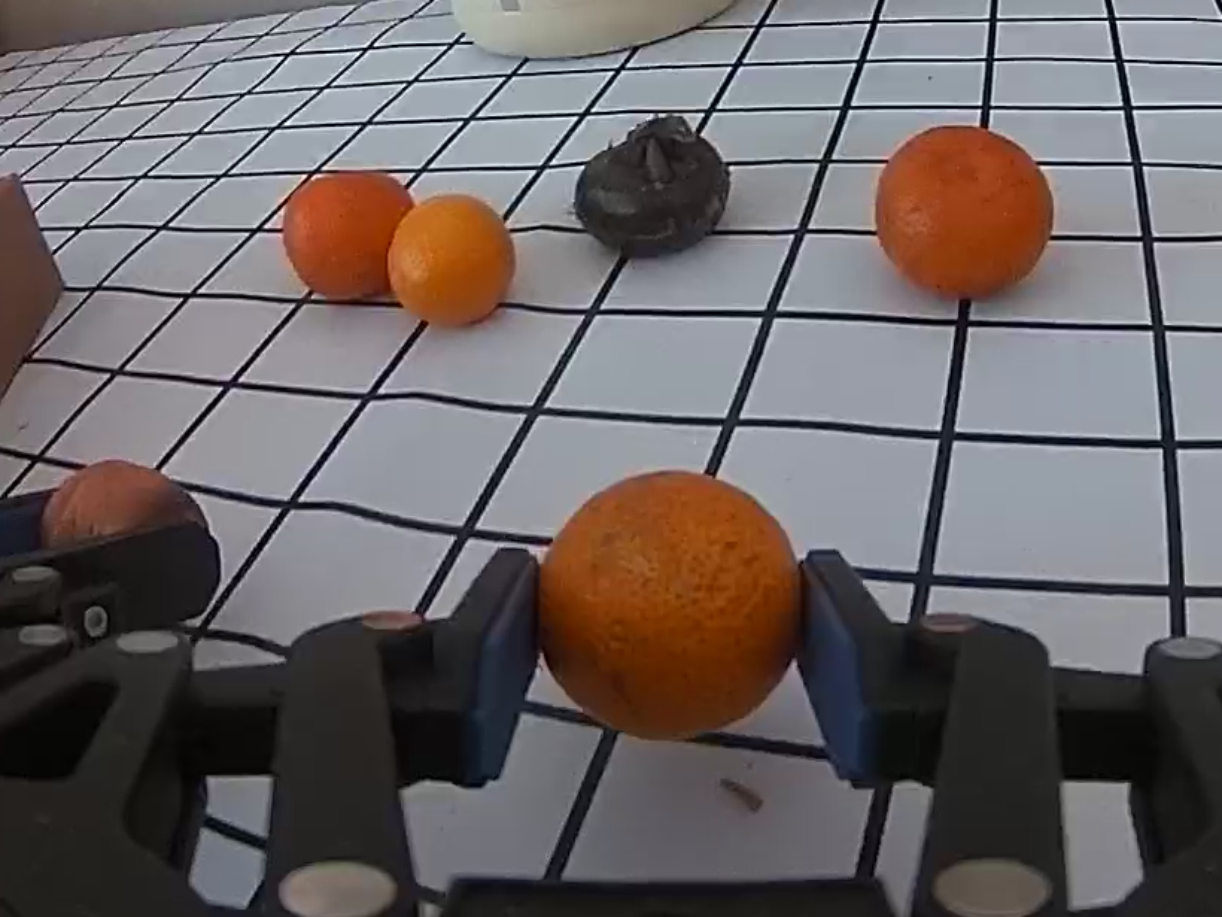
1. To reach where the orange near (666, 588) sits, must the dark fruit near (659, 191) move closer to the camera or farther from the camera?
closer
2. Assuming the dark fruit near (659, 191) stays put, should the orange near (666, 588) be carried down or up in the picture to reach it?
up
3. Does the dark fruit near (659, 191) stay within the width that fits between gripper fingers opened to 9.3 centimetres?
Yes.
